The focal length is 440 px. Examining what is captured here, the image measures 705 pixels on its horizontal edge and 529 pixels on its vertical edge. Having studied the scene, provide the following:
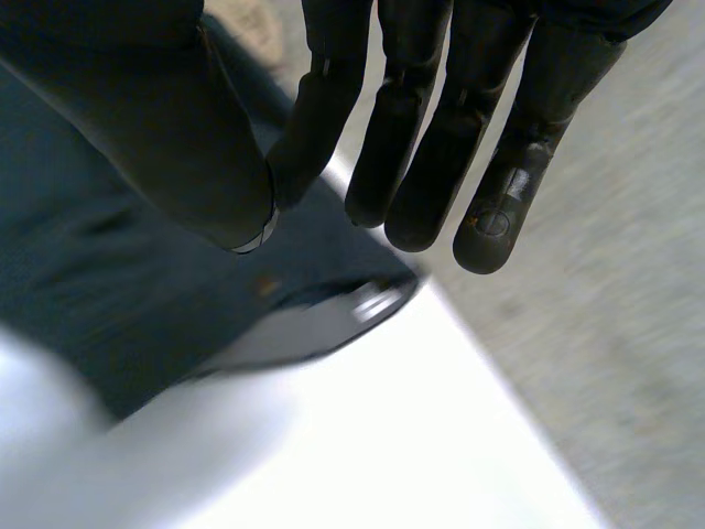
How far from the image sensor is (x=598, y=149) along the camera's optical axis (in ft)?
1.897

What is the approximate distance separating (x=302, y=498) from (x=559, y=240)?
49.6 centimetres

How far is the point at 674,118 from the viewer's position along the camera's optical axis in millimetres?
539

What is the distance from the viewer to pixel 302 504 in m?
0.266

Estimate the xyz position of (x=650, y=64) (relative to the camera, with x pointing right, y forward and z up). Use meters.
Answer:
(0.386, 0.550, 0.252)

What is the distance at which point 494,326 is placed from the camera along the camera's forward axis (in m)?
0.644

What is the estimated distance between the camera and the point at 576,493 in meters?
0.591

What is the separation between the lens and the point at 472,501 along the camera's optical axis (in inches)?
15.83

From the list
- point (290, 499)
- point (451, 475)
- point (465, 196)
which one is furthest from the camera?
point (465, 196)

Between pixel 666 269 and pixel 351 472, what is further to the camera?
pixel 666 269

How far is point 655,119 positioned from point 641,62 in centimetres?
7.8

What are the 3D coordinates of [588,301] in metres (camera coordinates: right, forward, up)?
(0.325, 0.584, -0.055)

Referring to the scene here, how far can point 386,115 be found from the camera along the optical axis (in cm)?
13.6

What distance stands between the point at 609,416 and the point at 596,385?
42 millimetres

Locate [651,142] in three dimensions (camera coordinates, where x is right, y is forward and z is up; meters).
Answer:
(0.388, 0.550, 0.151)

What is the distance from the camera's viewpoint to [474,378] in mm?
628

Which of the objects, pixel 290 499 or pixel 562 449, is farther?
pixel 562 449

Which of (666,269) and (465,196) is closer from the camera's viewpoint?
(666,269)

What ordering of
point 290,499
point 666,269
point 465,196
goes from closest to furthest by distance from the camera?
point 290,499, point 666,269, point 465,196

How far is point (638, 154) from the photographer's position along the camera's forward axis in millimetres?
557

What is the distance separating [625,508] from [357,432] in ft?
1.512

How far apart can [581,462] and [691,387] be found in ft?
0.556
